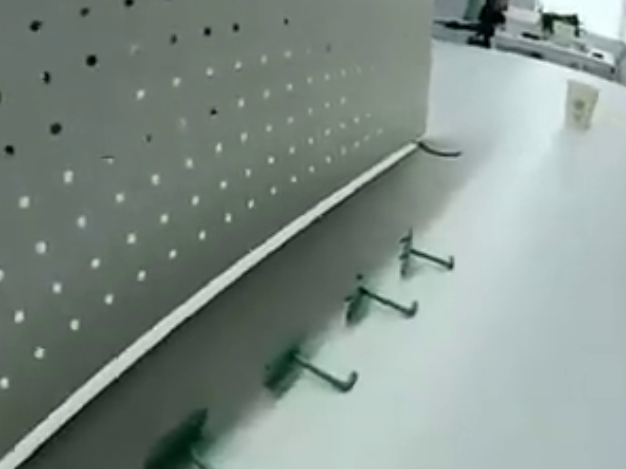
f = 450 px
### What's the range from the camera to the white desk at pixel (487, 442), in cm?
20.2 cm

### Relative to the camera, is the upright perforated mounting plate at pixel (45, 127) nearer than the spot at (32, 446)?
Yes

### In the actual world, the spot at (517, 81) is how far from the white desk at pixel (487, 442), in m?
1.159 m

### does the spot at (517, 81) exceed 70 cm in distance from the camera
Yes

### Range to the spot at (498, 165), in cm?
53.1 cm

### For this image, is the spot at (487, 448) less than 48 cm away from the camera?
Yes

